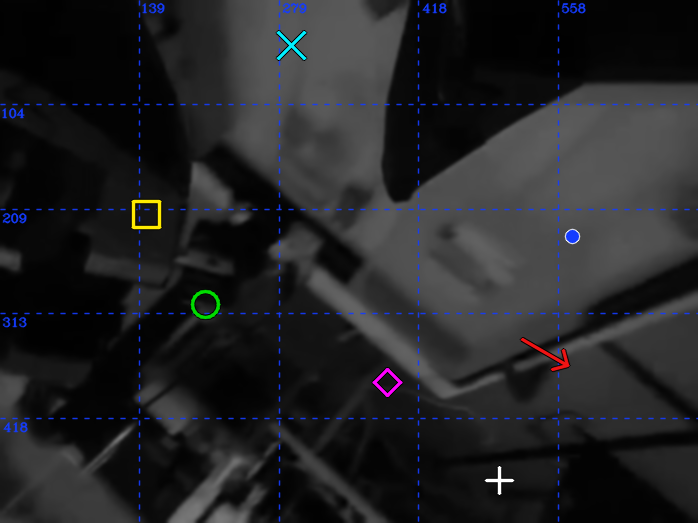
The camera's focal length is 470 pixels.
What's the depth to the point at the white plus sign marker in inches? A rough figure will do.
119
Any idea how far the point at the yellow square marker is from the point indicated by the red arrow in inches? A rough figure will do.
78
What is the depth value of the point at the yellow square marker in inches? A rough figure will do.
9
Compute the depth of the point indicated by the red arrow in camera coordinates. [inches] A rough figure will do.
74
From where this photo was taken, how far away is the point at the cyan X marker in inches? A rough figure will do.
19
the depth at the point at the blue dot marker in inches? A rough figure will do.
17
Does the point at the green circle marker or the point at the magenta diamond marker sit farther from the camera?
point at the magenta diamond marker
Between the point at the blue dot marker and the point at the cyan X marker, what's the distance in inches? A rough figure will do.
13
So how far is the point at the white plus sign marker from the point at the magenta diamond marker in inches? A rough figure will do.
36
